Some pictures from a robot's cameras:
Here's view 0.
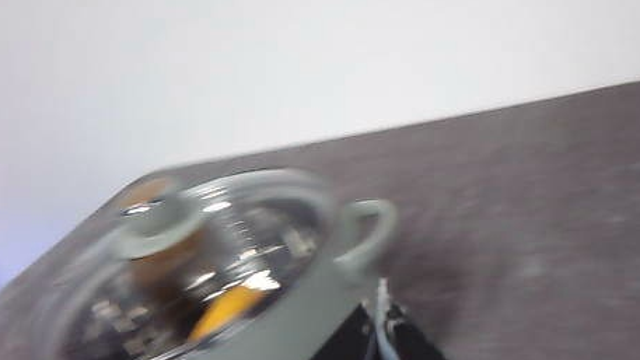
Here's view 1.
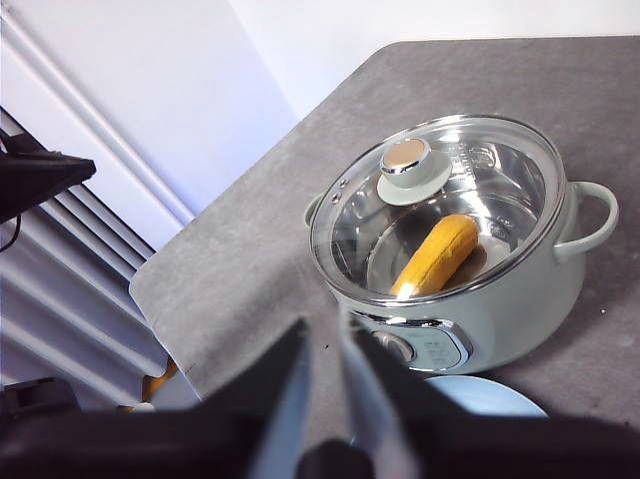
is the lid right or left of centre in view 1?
Right.

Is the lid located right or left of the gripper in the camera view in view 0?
Left.

